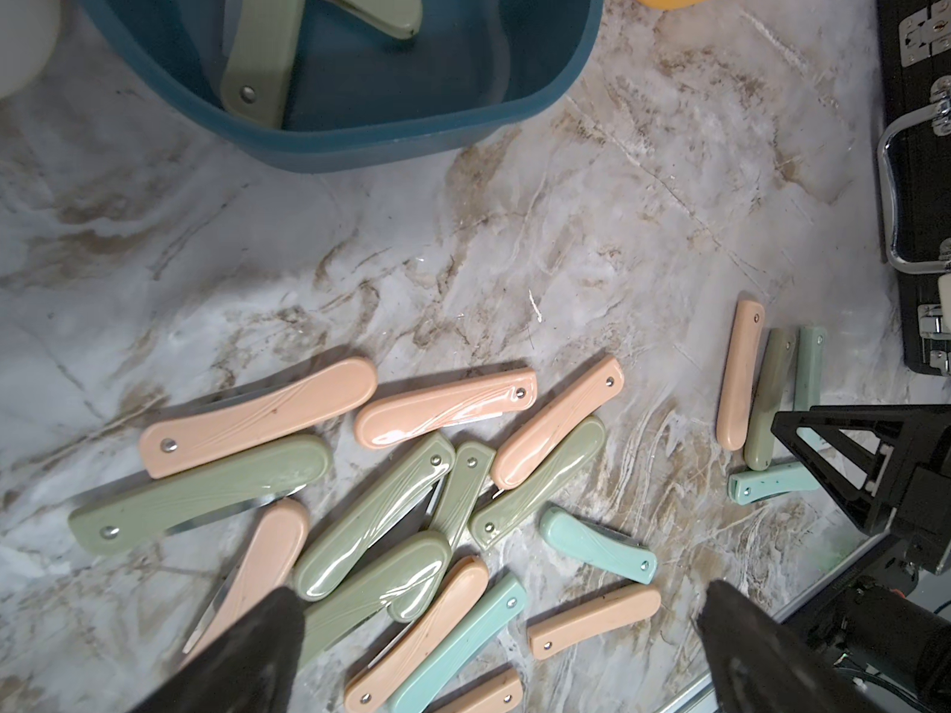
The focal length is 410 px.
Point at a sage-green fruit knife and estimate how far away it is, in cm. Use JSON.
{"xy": [241, 482], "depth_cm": 17.9}
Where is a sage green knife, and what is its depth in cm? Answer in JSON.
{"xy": [494, 521], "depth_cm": 22.9}
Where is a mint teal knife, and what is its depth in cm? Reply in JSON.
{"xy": [599, 547], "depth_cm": 25.6}
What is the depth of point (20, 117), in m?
0.148
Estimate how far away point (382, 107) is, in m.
0.187
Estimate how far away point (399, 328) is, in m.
0.205
